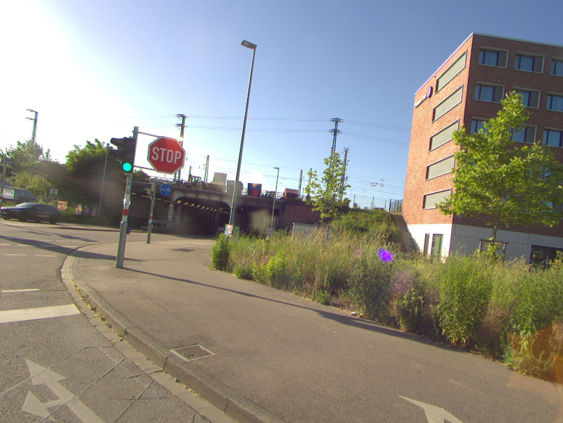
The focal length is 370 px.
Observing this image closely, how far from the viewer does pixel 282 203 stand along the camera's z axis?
47.4 meters

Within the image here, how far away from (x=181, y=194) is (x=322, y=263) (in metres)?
42.5

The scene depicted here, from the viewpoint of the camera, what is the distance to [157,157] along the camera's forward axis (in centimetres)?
950

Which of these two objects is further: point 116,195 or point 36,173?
point 36,173

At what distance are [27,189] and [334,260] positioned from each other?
4777 cm

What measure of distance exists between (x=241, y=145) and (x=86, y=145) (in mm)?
43371

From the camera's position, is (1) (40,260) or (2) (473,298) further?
(1) (40,260)

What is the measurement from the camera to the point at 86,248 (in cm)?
1416

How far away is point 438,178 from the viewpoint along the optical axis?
35.2 meters

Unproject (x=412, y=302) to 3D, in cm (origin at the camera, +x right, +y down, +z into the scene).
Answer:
(201, 133, 544)

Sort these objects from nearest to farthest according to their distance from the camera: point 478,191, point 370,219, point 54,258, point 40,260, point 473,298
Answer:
point 473,298 → point 40,260 → point 54,258 → point 478,191 → point 370,219

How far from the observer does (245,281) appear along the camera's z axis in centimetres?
875

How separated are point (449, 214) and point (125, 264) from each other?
33.7ft

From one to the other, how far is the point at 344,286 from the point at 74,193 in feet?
151

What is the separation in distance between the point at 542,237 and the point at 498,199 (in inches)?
1001

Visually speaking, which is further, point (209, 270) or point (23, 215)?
point (23, 215)

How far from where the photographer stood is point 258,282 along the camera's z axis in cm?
864

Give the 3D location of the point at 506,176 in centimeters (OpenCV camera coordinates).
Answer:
(642, -97, 1009)

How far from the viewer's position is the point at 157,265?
10.1 metres

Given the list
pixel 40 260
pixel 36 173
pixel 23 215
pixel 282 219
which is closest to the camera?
pixel 40 260

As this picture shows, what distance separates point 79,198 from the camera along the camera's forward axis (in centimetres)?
4510

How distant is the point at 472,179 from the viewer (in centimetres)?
1071

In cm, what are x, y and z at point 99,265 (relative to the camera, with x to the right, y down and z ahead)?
(-457, 133, 951)
